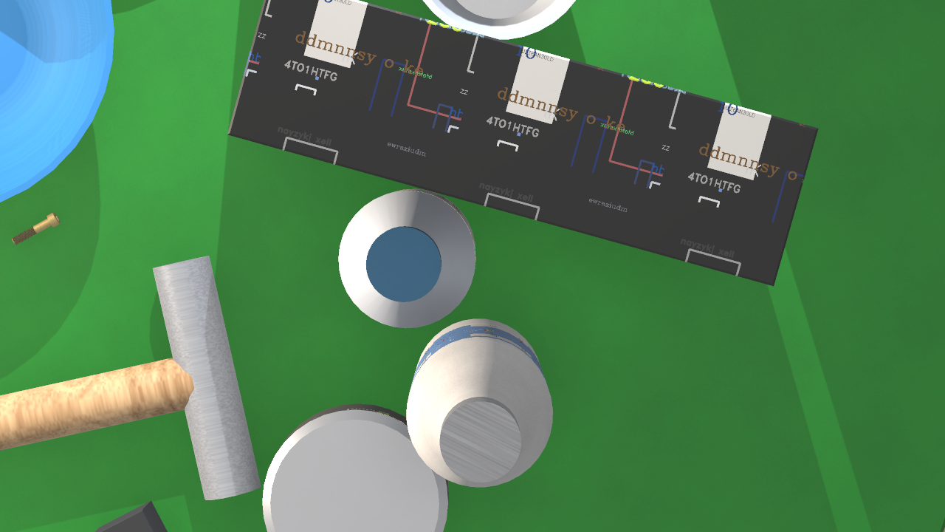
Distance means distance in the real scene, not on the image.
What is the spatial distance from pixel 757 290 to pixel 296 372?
0.220 meters

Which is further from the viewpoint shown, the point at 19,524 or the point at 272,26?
the point at 19,524

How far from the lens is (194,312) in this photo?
1.026m

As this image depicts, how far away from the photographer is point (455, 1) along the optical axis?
3.400ft

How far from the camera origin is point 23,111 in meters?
1.041

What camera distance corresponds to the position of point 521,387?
89.1 centimetres

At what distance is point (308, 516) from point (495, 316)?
12.8 cm

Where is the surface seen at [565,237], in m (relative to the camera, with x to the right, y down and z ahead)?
(0.043, -0.013, 1.051)

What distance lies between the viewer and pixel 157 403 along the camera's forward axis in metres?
1.030

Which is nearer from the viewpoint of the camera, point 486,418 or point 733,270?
point 733,270

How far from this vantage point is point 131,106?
3.439ft

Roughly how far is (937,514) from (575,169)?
374 millimetres

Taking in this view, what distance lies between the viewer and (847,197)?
3.445 ft

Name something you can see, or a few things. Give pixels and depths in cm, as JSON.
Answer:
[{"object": "bolt", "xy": [37, 228], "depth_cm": 104.6}, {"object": "box", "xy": [525, 132], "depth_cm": 76.7}]

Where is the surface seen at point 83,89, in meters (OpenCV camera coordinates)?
(-0.177, -0.080, 1.020)

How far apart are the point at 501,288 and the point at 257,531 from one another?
0.163m

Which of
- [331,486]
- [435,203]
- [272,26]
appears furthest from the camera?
[331,486]

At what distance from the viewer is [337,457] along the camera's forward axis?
102.0 centimetres
